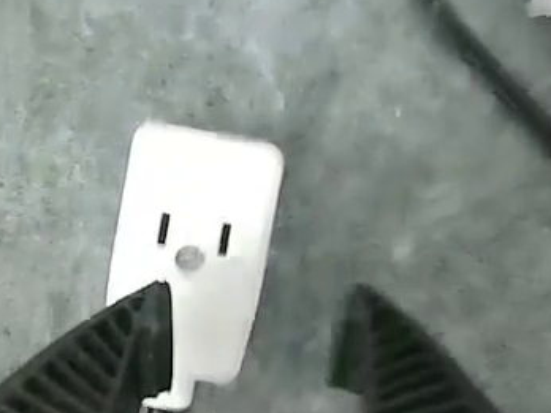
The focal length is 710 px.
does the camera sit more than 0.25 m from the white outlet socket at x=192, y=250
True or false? false
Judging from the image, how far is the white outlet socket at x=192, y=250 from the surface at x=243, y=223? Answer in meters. 0.012 m
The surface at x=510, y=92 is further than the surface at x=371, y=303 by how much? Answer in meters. 0.044 m
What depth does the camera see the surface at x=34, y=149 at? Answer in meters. 0.155 m
